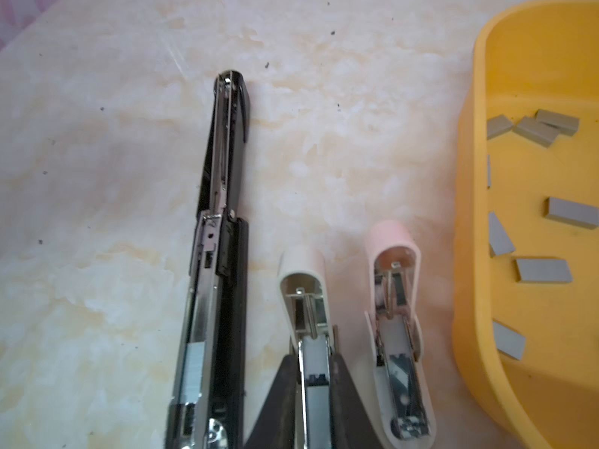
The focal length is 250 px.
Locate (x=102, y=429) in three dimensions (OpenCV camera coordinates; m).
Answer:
(-0.122, 0.119, 0.162)

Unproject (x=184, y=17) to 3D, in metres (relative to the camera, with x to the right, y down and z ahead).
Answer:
(-0.152, -0.260, 0.346)

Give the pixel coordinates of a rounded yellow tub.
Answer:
(471, 240)

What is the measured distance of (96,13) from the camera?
0.392 m

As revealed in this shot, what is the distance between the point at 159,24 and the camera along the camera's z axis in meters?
0.350

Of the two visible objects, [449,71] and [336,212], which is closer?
[336,212]

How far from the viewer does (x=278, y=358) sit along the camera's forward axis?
0.160m

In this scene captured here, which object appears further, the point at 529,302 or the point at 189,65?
the point at 189,65

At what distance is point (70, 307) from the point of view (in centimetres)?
20.0

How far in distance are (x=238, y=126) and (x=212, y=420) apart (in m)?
0.195

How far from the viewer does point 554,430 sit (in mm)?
120

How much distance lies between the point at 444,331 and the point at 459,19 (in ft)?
0.963

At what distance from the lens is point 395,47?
255 mm

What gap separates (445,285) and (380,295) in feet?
0.215

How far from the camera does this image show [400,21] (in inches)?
10.63

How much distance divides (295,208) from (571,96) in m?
0.229

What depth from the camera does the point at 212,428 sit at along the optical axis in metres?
0.140
